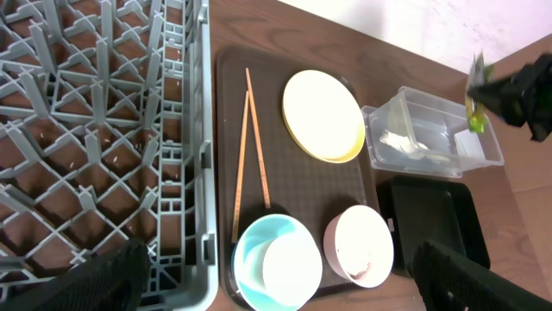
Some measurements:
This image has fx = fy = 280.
Which of the two, point (x=189, y=51) or point (x=428, y=270), is further from the camera? point (x=189, y=51)
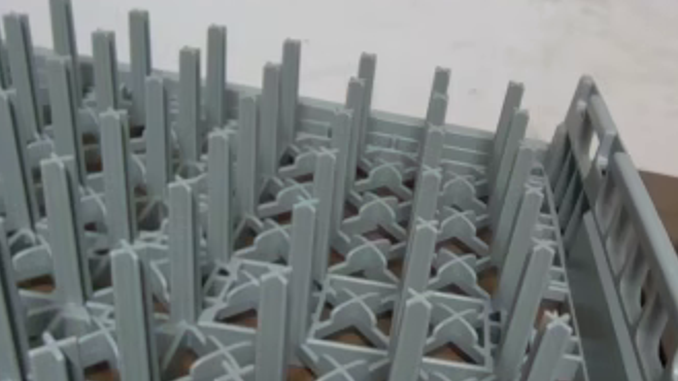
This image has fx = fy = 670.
Which of the two, point (x=219, y=95) or point (x=363, y=291), is further from the camera? point (x=219, y=95)
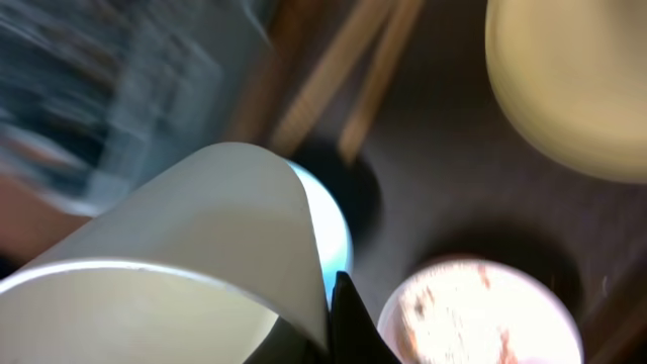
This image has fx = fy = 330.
Which of the two, point (x=119, y=326) or point (x=510, y=29), is further from the camera? point (x=510, y=29)
